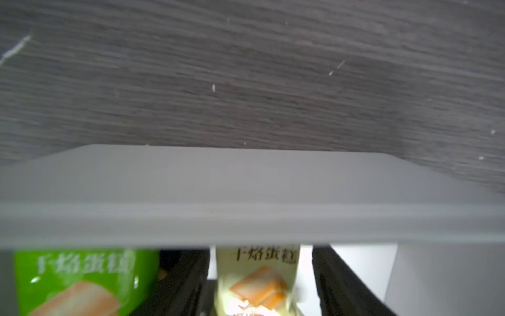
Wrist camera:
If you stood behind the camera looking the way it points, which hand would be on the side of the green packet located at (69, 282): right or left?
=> left
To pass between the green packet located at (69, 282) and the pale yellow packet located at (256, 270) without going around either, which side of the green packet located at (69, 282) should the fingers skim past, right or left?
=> right
